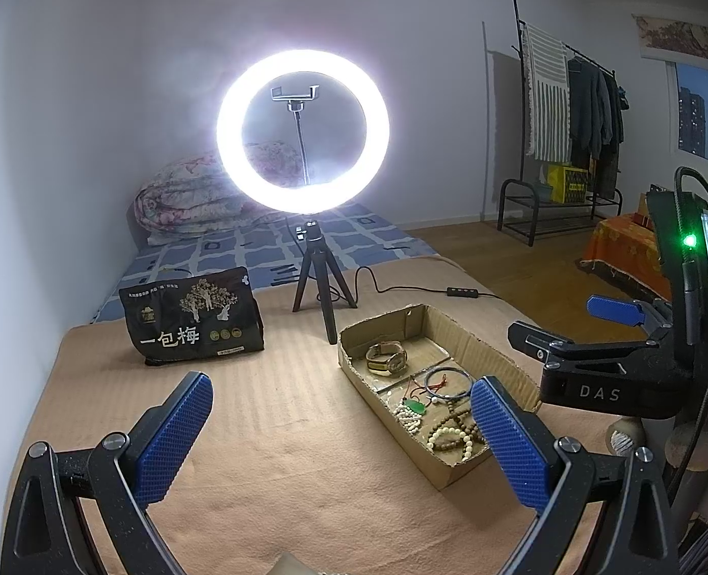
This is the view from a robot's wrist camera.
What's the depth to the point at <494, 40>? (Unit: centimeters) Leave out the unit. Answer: 160
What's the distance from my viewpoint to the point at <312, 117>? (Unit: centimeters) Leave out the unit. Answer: 150
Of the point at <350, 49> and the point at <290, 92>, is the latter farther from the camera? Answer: No.
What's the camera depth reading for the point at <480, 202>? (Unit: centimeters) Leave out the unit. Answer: 216
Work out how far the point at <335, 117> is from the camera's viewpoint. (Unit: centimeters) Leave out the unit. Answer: 155
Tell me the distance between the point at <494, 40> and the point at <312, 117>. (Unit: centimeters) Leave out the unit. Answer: 156
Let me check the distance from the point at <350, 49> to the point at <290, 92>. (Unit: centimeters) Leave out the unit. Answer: 142
